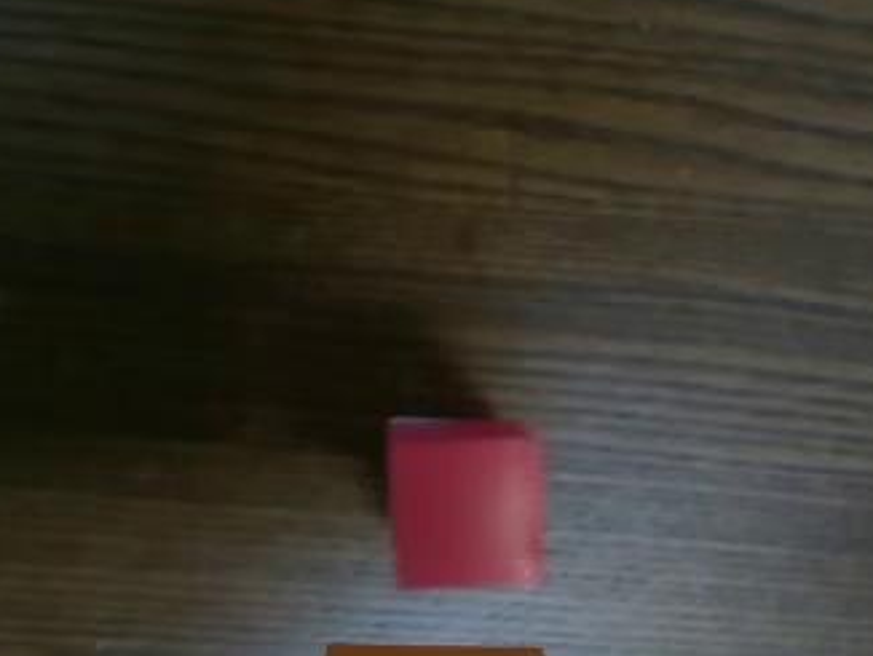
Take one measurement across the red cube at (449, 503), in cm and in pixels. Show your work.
Real size ≈ 2.8 cm
Opposite edges: (389, 503), (544, 503)
Apparent size = 544 - 389 = 155 px
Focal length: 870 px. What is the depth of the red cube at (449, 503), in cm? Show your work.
Distance = focal length * real size / apparent size = 870 * 2.8 / 155 = 15.7 cm
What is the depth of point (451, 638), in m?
0.203
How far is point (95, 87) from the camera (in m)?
0.180
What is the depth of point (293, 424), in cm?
19.3
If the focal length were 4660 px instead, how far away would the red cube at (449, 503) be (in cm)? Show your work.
Distance = focal length * real size / apparent size = 4660 * 2.8 / 155 = 84.2 cm
